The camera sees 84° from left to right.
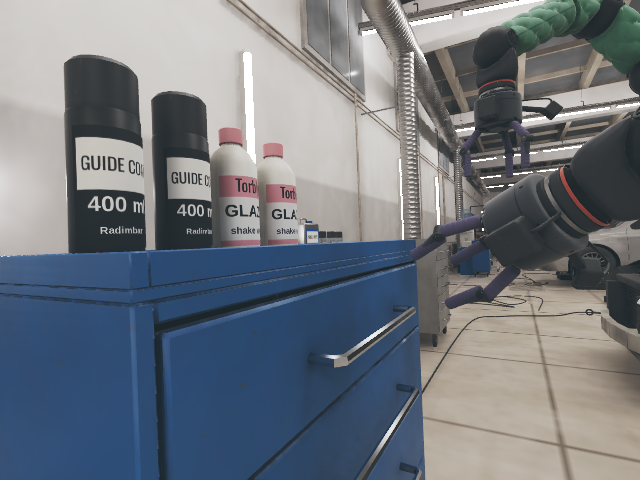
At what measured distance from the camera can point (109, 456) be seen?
0.212 meters

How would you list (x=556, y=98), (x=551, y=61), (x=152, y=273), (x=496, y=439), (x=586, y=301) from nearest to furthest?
1. (x=152, y=273)
2. (x=496, y=439)
3. (x=586, y=301)
4. (x=551, y=61)
5. (x=556, y=98)

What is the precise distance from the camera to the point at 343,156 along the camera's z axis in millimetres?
4208

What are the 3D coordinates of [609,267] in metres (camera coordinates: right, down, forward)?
(4.970, 0.472, 6.066)

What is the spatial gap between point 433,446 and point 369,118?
4.305 metres

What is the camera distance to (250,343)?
0.920 feet

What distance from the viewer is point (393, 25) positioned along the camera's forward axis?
12.312 ft

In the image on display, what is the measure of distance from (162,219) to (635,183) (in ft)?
1.439

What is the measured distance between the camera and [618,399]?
2098 mm

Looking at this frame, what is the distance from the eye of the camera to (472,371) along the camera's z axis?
2.624 m

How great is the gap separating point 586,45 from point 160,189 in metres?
10.295

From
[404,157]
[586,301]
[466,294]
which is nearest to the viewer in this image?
[466,294]

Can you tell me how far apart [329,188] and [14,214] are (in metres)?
2.813

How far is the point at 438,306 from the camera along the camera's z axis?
10.514 feet

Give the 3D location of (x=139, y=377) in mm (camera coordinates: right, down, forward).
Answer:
(-103, 79, 202)

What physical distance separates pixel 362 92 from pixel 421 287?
2818 millimetres

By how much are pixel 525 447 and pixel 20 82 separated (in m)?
2.744

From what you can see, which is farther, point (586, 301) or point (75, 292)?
point (586, 301)

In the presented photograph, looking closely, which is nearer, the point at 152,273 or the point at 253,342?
the point at 152,273

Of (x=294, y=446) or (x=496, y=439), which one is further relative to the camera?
(x=496, y=439)

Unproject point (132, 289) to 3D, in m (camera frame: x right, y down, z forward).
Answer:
(-0.107, 0.028, 0.201)

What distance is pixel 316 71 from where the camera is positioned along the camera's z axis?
3.597 m

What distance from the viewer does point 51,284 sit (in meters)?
0.243
